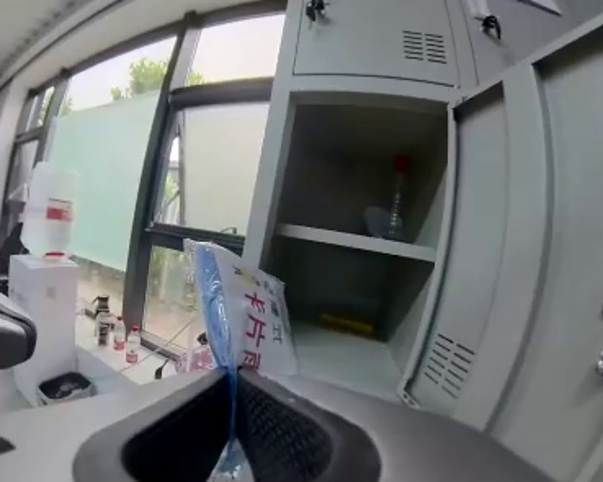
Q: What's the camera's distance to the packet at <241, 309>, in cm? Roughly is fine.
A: 12 centimetres.
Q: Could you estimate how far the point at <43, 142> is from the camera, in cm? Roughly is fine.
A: 141 centimetres, roughly.
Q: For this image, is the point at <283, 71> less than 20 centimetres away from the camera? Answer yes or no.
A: No.
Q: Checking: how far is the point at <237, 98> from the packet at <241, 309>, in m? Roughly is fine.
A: About 1.36 metres apart.
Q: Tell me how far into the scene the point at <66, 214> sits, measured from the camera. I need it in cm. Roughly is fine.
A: Its depth is about 82 centimetres.
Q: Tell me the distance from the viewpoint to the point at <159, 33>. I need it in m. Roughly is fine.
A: 1.30 metres, roughly.
